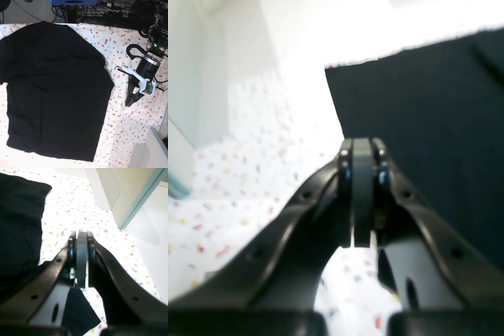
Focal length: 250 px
Guess how far the spot at pixel (358, 199) is from the lens.
9.9 cm
From where this photo was taken, how far away is the spot at pixel (389, 32)?
56.5 cm
What is the true 3D distance from the table at (243, 154) to the t-shirt at (476, 154)?
34.9 cm
Now find how far the spot at pixel (382, 67) is from the spot at pixel (389, 32).
13.5 cm
